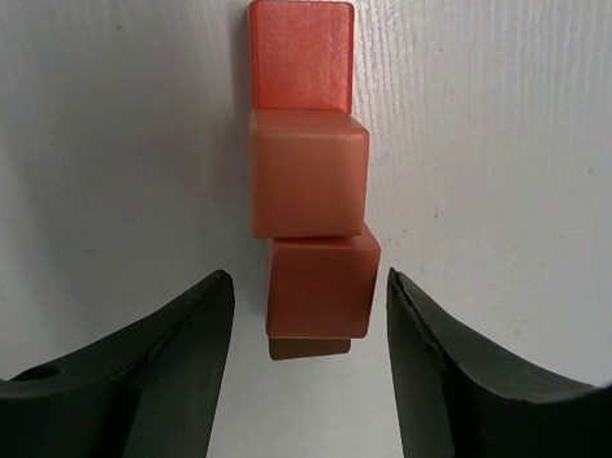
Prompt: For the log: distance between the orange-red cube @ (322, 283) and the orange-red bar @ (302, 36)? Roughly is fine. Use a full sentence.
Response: Measured in 3D, the distance from the orange-red cube @ (322, 283) to the orange-red bar @ (302, 36) is 3 in.

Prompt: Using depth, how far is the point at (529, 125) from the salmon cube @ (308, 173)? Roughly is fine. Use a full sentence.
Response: Taking depth into account, the point at (529, 125) and the salmon cube @ (308, 173) are 4 in apart.

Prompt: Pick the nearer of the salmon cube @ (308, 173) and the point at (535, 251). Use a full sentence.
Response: Checking the salmon cube @ (308, 173) against the point at (535, 251), the one with less depth is the salmon cube @ (308, 173).

